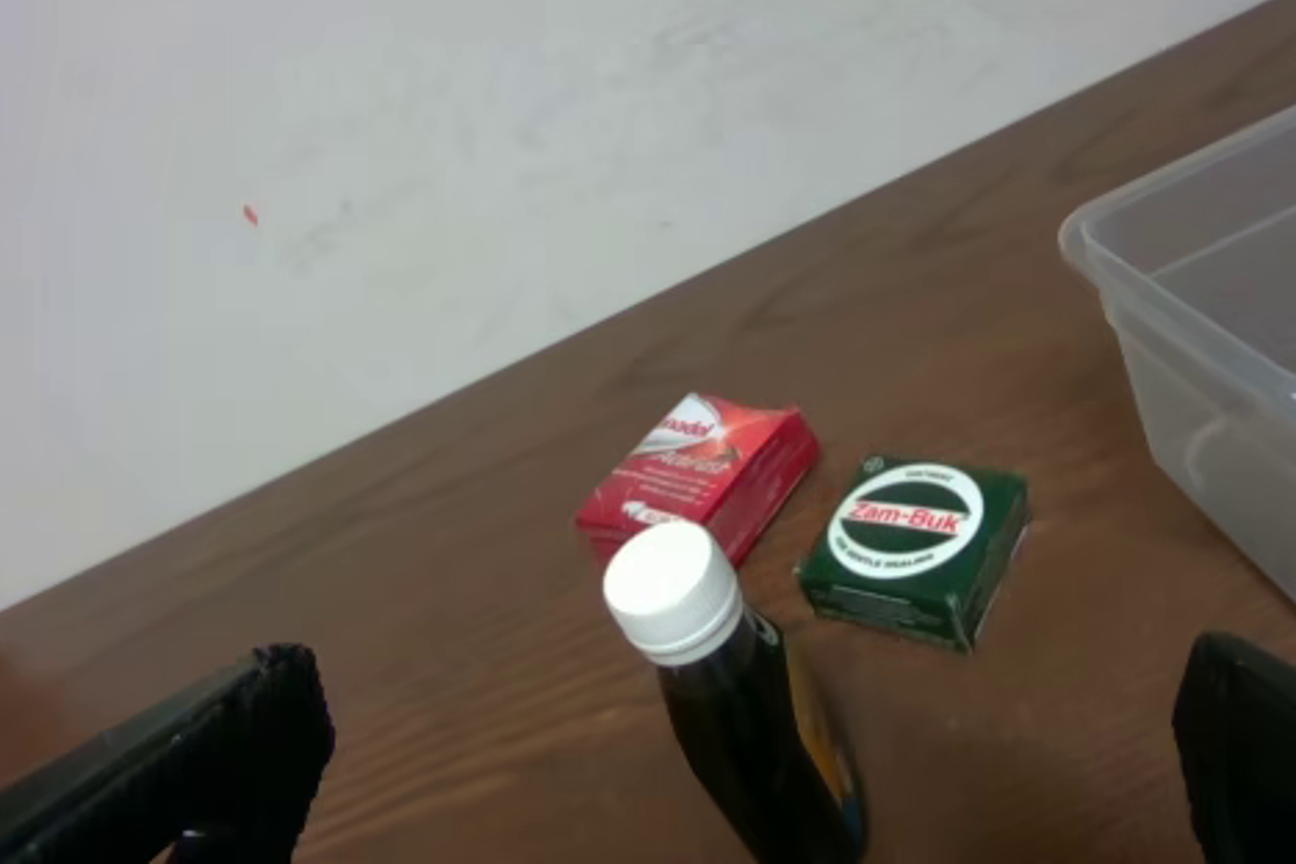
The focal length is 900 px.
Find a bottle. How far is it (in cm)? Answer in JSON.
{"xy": [768, 762], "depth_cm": 22.4}
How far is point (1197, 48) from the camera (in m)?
0.61
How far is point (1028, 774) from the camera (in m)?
0.26
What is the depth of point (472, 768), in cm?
34.7
